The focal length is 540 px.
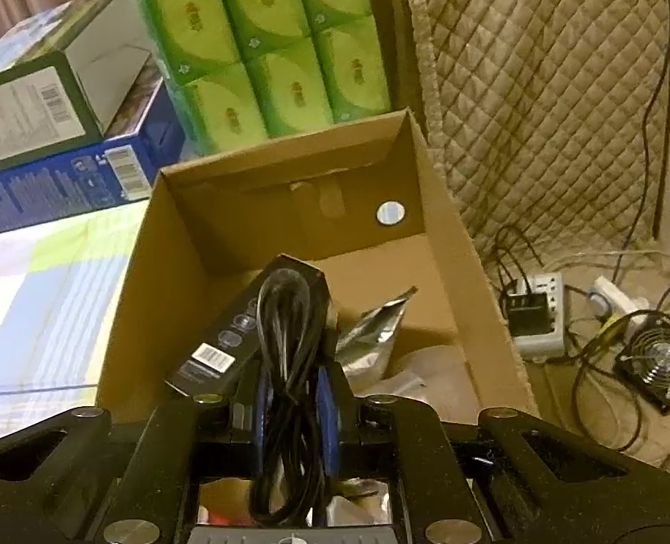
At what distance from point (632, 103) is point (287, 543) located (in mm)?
834

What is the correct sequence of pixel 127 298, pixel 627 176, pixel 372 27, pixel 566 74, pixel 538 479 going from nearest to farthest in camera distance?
pixel 538 479 → pixel 127 298 → pixel 372 27 → pixel 566 74 → pixel 627 176

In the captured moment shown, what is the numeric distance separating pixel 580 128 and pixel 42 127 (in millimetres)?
726

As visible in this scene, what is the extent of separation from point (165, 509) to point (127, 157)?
0.60 metres

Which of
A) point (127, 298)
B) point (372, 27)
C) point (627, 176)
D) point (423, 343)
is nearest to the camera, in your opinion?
point (127, 298)

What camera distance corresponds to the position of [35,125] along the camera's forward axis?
1.816 ft

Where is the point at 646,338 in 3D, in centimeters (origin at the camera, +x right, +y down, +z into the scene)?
(44.3, 9.7, 68.8)

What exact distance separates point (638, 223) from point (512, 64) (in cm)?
37.5

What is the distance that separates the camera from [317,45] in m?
0.59

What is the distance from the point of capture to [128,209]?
62.9 cm

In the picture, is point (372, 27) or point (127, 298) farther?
point (372, 27)

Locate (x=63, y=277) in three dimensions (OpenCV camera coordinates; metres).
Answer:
(-0.304, 0.008, 0.565)

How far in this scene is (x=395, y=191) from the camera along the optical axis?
0.47 metres

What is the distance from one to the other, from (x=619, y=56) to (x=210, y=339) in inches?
26.53

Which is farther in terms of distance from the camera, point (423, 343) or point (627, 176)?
point (627, 176)

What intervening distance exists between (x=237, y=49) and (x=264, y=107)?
77mm

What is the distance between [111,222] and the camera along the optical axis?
0.62 metres

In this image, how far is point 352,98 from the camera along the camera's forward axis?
64.3cm

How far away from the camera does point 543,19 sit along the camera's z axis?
0.64 metres

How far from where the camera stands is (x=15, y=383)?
1.520 ft

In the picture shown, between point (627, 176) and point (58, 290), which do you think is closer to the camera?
point (58, 290)

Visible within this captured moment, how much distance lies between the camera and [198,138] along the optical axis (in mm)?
598

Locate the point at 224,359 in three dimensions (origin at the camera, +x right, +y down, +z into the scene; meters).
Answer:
(-0.069, 0.055, 0.337)
